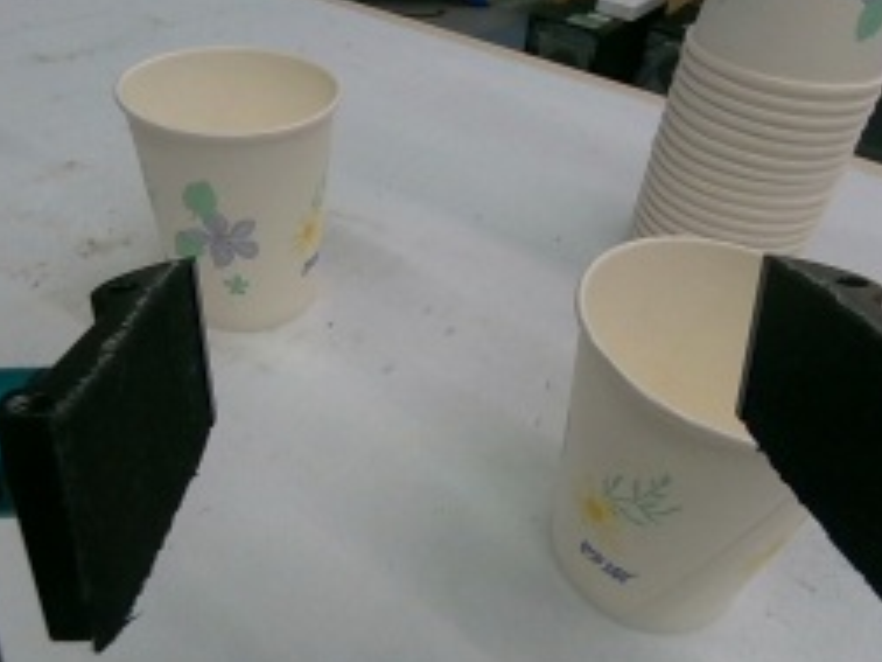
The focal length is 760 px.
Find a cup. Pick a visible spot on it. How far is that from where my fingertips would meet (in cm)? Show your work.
Where the fingertips would meet: at (475, 404), depth ~ 11.2 cm
Cup: at (229, 106), depth ~ 27.7 cm
Forward = object depth - fingertip depth = 27.7 - 11.2 = 16.5 cm
Right of the fingertips ~ -7.7 cm
Down from the fingertips ~ -9.6 cm
Straight-line distance = sqrt(forward**2 + right**2 + down**2) = sqrt(16.5**2 + (-7.7)**2 + (-9.6)**2) = 20.6 cm
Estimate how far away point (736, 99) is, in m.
0.264
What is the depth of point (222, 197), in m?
0.234
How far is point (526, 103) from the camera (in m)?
0.461
